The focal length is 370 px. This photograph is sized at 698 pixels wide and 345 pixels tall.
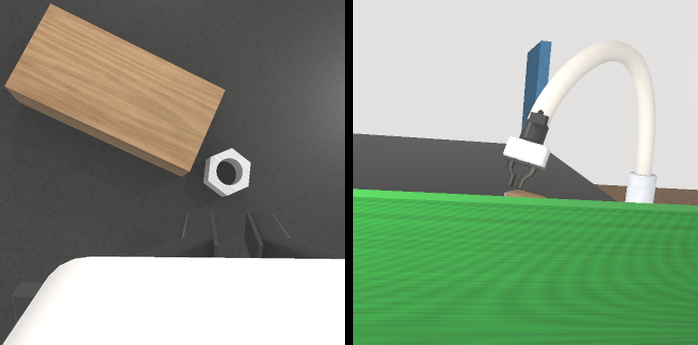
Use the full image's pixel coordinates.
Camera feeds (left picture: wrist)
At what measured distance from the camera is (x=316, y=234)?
180mm

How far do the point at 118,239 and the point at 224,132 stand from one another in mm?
72

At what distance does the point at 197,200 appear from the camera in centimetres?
17.4

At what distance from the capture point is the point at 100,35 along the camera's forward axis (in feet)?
0.508

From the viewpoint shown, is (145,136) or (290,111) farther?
(290,111)

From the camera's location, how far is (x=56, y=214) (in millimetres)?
165

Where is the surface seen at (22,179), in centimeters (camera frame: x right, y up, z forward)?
(-6.6, -0.3, 16.5)

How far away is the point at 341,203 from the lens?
0.184 meters

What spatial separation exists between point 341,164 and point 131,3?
0.439ft

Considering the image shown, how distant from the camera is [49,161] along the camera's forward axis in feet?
0.549

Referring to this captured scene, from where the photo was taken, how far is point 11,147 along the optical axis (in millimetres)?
166

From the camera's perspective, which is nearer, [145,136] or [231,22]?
[145,136]

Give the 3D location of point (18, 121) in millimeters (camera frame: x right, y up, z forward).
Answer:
(-69, 23, 168)

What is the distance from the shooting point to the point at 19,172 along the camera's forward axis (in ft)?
0.542

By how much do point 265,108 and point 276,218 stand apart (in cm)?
5.5

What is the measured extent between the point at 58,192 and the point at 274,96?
116 millimetres
